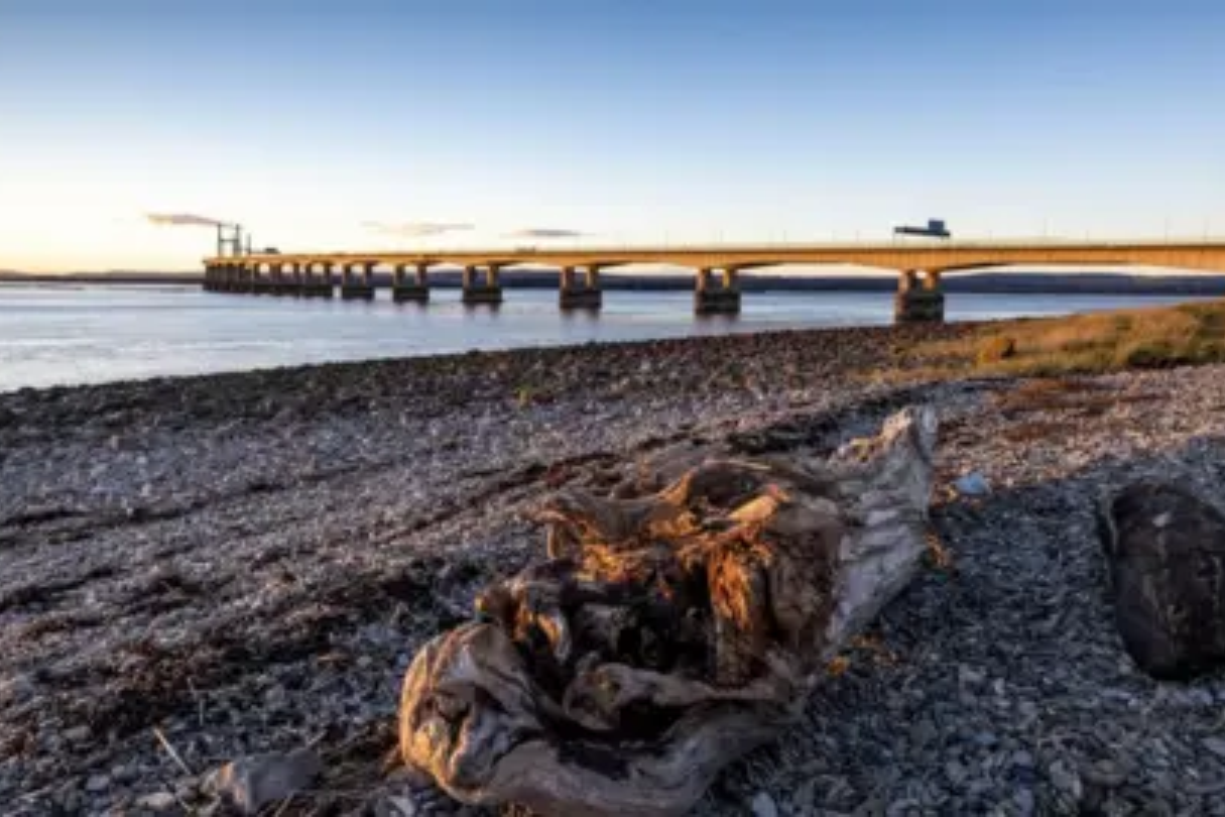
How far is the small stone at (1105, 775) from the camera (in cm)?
454.9
